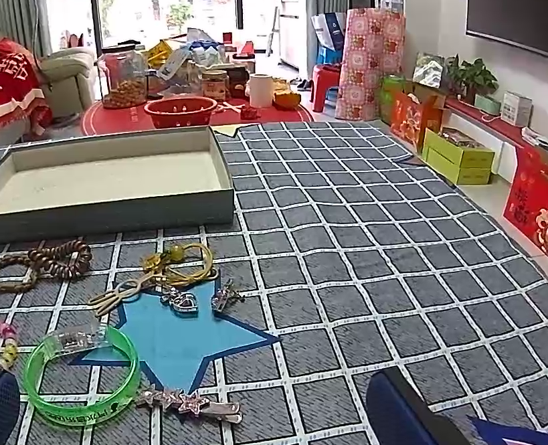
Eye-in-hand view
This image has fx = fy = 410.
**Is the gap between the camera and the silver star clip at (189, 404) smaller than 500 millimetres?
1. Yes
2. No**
1

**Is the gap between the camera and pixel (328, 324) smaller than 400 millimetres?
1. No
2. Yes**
2

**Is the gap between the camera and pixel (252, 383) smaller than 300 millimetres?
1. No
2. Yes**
2

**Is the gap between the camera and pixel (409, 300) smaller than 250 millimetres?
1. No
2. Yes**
1

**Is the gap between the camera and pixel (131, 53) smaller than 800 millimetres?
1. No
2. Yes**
1

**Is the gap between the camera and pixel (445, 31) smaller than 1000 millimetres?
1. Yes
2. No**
2

